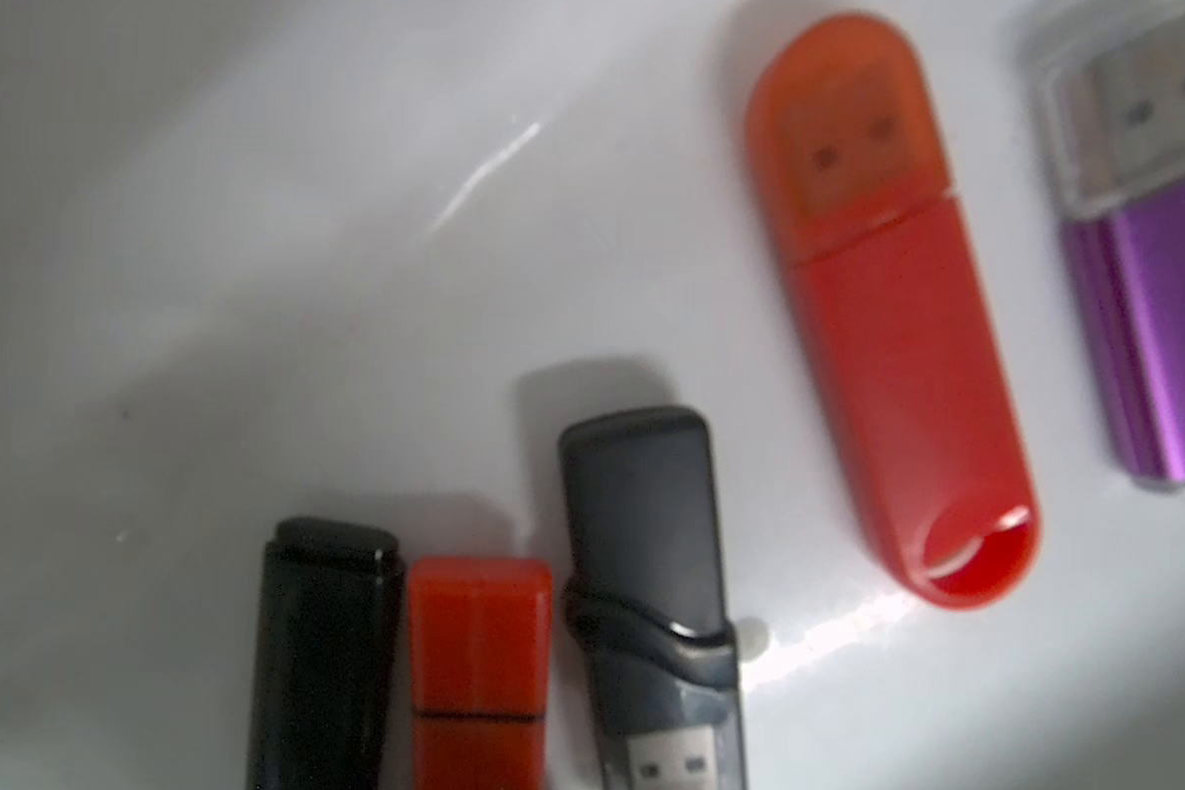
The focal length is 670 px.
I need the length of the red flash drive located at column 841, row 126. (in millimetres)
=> ~65 millimetres
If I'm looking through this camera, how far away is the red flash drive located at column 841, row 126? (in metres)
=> ~0.070 metres
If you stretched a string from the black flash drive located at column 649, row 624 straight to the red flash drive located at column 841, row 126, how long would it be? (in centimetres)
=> ~5.5 centimetres
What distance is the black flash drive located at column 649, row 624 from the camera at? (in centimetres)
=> ~8.1 centimetres
